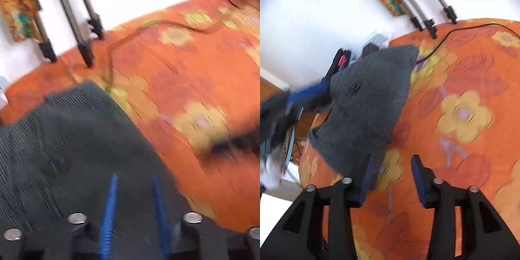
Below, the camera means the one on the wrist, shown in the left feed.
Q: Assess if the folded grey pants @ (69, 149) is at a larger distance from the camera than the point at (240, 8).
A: no
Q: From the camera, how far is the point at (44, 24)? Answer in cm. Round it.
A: about 34 centimetres
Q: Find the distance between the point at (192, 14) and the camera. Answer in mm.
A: about 420 millimetres
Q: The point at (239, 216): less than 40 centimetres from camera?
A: yes
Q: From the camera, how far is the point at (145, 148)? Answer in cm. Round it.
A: about 23 centimetres
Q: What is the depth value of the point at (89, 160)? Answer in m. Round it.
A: about 0.22 metres
